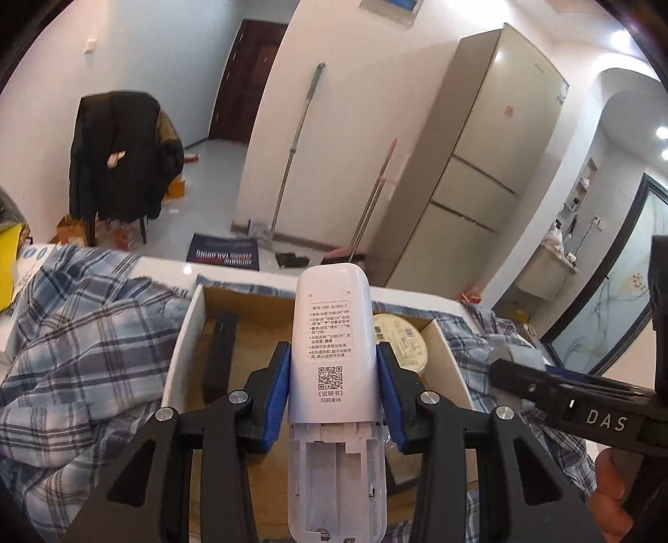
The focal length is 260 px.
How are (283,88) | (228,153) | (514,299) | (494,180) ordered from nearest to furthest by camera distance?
1. (494,180)
2. (283,88)
3. (514,299)
4. (228,153)

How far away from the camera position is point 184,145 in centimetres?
265.0

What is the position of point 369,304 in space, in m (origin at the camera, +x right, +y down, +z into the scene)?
(0.017, 0.011, 0.124)

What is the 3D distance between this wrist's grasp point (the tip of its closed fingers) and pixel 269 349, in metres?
0.104

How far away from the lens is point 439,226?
1187 mm

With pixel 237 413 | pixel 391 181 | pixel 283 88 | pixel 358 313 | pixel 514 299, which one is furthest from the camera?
pixel 514 299

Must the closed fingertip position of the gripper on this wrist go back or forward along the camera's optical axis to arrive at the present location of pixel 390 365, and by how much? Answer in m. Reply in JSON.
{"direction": "back", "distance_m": 0.034}

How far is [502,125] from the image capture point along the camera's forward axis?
0.829 meters

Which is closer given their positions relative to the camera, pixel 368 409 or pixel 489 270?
pixel 368 409

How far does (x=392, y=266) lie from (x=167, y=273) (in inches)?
49.22

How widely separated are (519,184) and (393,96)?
85.0 cm

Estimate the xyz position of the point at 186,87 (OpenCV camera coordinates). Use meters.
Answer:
(-1.719, -2.262, 1.964)

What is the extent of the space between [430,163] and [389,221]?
0.476m

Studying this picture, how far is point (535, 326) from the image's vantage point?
2046 millimetres

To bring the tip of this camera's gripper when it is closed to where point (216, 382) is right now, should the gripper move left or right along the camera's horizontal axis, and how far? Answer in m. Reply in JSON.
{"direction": "left", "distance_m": 0.077}

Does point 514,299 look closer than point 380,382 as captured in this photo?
No

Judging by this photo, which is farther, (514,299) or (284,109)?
(514,299)

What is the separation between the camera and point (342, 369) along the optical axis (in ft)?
0.330

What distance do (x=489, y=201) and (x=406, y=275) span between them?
61.5 centimetres

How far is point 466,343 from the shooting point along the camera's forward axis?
0.305 m

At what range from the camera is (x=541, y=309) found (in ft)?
6.553

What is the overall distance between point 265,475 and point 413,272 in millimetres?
1336

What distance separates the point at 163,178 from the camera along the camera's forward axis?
38.13 inches

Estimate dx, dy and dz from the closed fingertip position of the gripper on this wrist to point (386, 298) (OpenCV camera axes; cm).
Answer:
(7.4, -1.3, 22.5)

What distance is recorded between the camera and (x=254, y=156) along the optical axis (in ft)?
4.371

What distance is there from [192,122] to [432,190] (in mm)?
3260

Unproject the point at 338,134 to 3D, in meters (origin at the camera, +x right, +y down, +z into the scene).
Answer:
(0.028, -0.841, 1.290)
